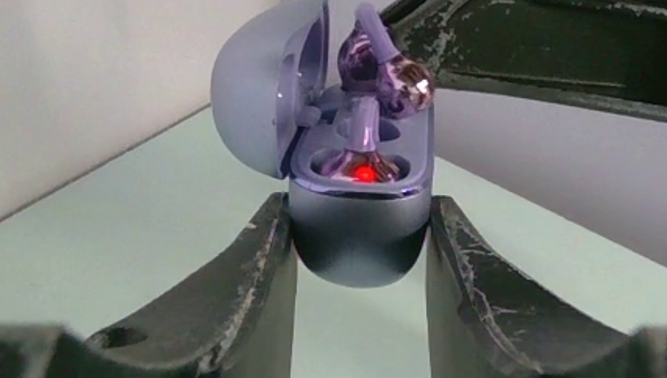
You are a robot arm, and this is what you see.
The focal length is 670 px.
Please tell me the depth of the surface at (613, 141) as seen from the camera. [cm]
approx. 79.1 centimetres
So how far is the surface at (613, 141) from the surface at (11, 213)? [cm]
approx. 66.3 centimetres
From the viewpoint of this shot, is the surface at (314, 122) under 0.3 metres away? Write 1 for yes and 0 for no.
1
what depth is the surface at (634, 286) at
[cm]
approx. 73.0 centimetres
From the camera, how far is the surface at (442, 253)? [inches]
approx. 4.3 inches
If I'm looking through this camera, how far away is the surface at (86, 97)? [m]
approx. 0.685 metres
